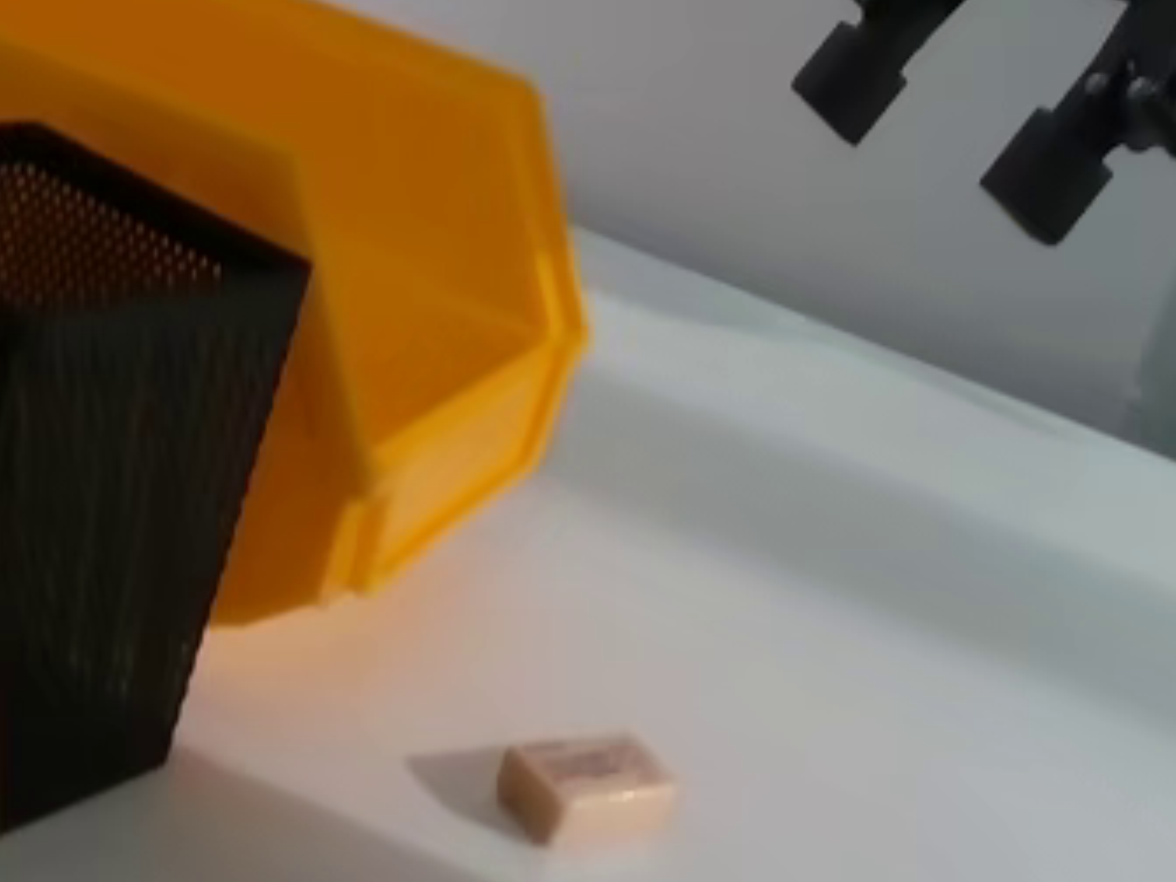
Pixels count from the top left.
### Would turning the camera right swing it away from or toward the pen holder @ <85, 442>?
Away from

### If you faced the camera, which of your ears, left or right, would be nearer to the pen holder @ <85, 442>?
Right

